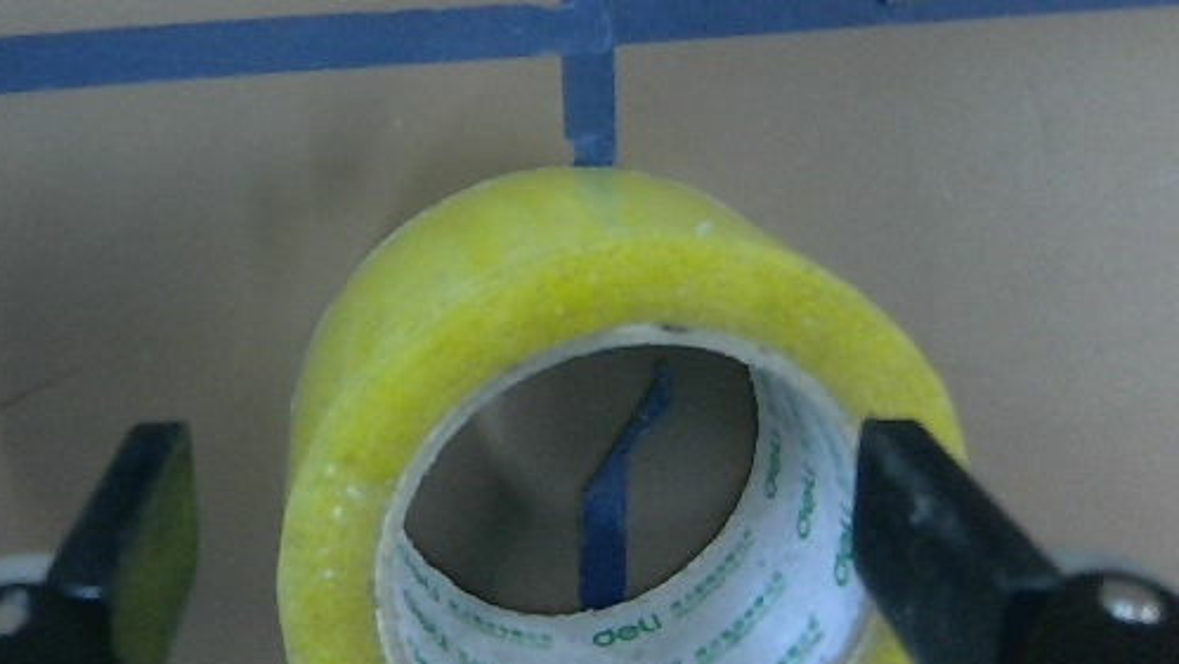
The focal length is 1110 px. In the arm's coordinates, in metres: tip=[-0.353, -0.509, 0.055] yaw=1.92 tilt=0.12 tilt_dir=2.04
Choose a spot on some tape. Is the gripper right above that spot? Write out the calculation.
Tape: at (535, 270)
Where the gripper would land: (475, 335)
Offset right in the picture ≈ 0.003 m
Offset up in the picture ≈ 0.026 m
Picture right, in the arm's axes = (cos(yaw), sin(yaw)) = (cos(1.92), sin(1.92)) = (-0.342, 0.940)
Picture up, in the arm's axes = (-sin(yaw), cos(yaw)) = (-0.940, -0.342)
Move = offset right × picture right + offset up × picture up = 0.003 × (-0.342, 0.940) + 0.026 × (-0.940, -0.342) = (-0.025, -0.006) m
Target = tip + move = (-0.353, -0.509) + (-0.025, -0.006) = (-0.378, -0.515) m
Distance to move = √((-0.025)² + (-0.006)²) = 0.026 m
Lined up (within 0.02 m)? 0.026 ≥ 0.02, so no
